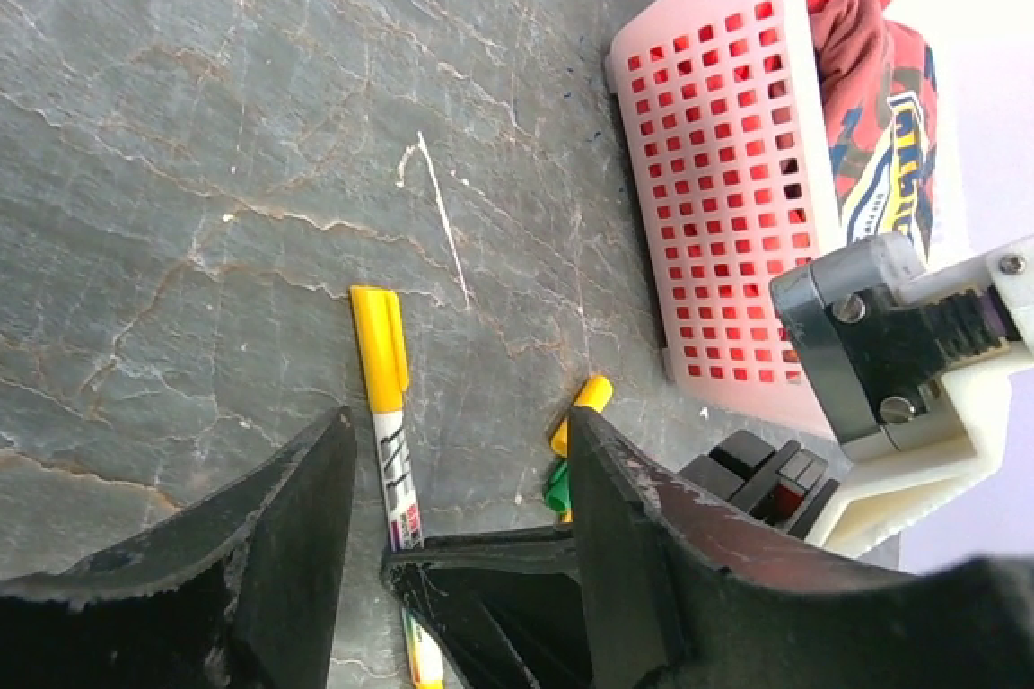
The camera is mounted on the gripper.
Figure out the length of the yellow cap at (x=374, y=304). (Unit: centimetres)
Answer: 4.1cm
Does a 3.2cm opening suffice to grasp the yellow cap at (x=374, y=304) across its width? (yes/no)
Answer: yes
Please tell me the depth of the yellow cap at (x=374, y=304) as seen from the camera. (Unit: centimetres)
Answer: 22.8cm
